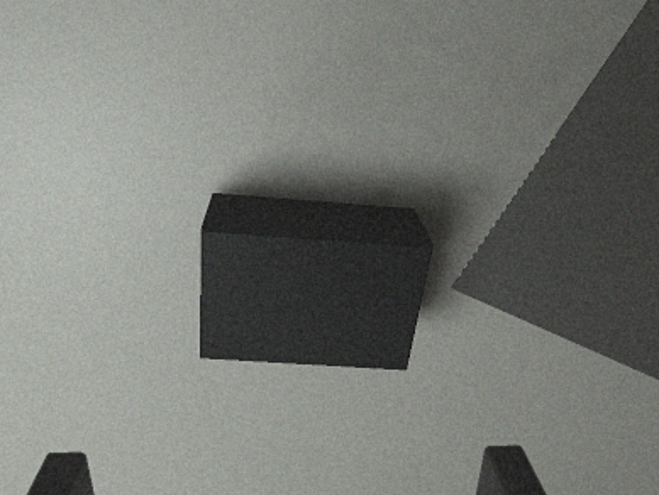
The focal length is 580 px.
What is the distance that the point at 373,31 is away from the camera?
0.546 ft

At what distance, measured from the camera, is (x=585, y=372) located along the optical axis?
225 millimetres

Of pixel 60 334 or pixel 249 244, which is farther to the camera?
pixel 60 334

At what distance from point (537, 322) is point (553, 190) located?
5.1 centimetres

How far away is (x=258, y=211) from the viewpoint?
17.3cm

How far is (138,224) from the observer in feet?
0.611

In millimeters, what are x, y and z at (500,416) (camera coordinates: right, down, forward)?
(68, 68, 232)

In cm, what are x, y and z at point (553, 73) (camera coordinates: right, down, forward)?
(6.6, -5.1, 17.5)

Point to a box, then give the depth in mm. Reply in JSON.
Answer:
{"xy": [310, 282], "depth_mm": 166}

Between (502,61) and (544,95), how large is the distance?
1.7 centimetres

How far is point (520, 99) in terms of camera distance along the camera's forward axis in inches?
7.00

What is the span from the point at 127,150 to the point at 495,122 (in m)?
0.113

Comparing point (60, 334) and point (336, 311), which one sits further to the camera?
point (60, 334)

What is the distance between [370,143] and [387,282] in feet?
0.145

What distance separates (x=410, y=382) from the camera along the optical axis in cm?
22.2

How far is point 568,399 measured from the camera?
0.230m

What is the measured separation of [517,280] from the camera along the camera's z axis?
204 millimetres
